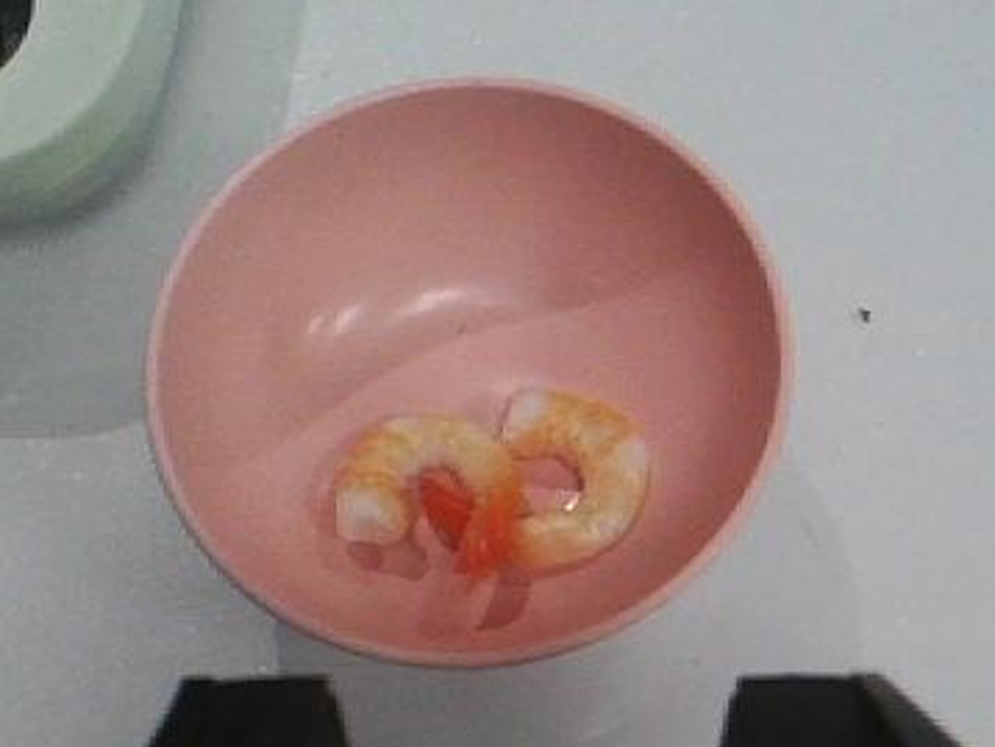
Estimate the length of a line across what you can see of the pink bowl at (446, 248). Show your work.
Real span ≈ 13.3 cm
Edge pixels: (148, 373), (787, 373)
Apparent span = 787 - 148 = 639 px
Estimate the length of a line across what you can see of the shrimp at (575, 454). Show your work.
Real span ≈ 4.0 cm
Edge pixels: (570, 396), (586, 559)
Apparent span = √((586 - 570)² + (559 - 396)²) = 164 px
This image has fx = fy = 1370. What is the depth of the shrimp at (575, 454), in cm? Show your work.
Distance from the camera = focal length · real span / apparent span = 1370 · 4.0 / 164 = 33.4 cm
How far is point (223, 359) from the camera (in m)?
0.308
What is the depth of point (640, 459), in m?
0.321
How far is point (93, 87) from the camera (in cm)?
31.7
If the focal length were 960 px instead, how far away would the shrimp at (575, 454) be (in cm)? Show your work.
Distance from the camera = focal length · real span / apparent span = 960 · 4.0 / 164 = 23.4 cm
